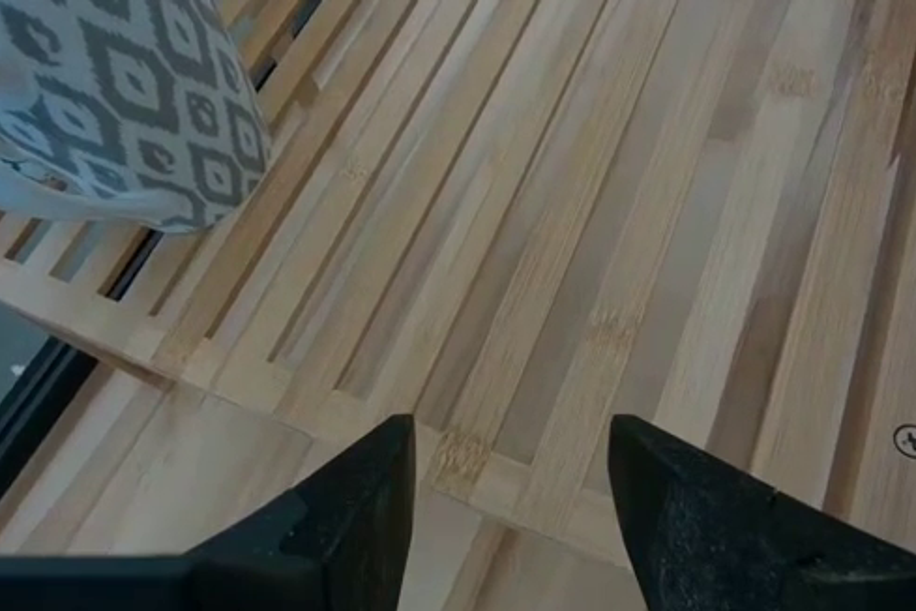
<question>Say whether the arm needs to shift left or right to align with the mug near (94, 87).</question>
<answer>left</answer>
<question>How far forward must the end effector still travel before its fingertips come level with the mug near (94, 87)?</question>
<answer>7.8 cm</answer>
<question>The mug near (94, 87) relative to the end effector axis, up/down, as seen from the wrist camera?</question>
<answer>6.5 cm up</answer>
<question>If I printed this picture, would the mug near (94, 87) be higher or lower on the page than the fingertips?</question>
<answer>higher</answer>
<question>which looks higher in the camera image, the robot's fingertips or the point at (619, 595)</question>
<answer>the robot's fingertips</answer>
